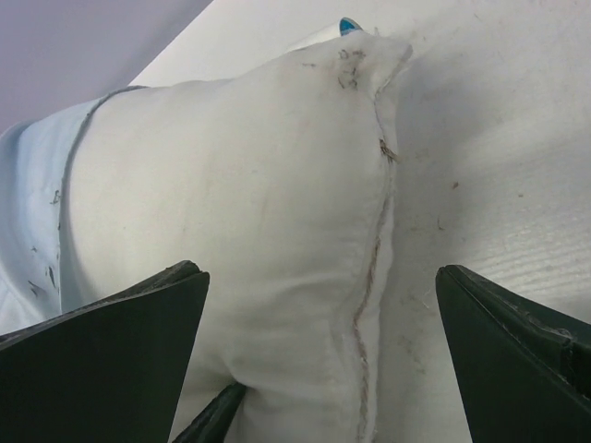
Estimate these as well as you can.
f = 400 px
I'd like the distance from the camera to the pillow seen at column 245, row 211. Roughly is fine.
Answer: The depth is 20 centimeters.
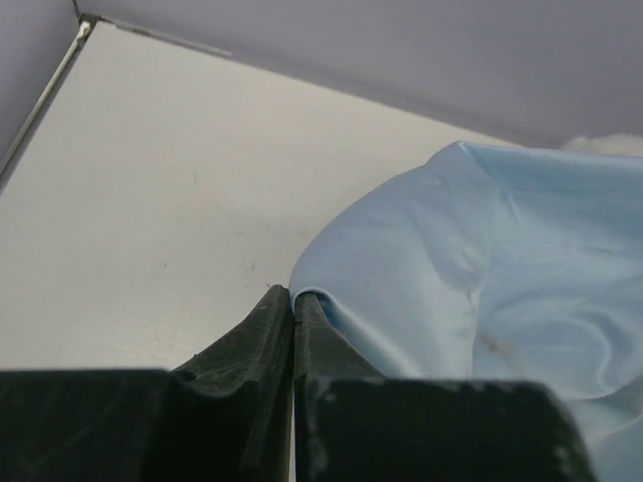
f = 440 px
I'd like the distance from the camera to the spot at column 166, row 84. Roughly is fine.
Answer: The depth is 56 centimeters.
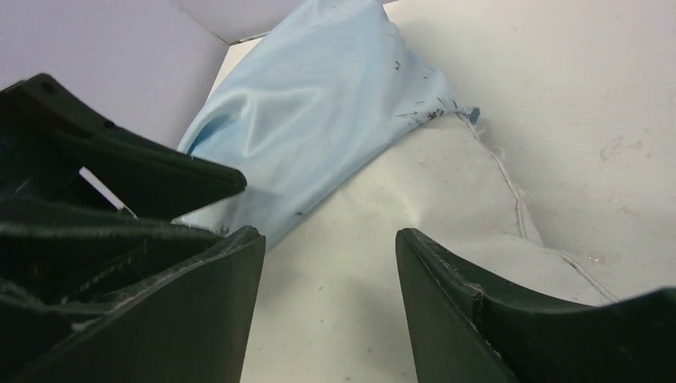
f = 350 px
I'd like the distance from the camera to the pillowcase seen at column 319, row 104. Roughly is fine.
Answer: The depth is 24 centimeters.
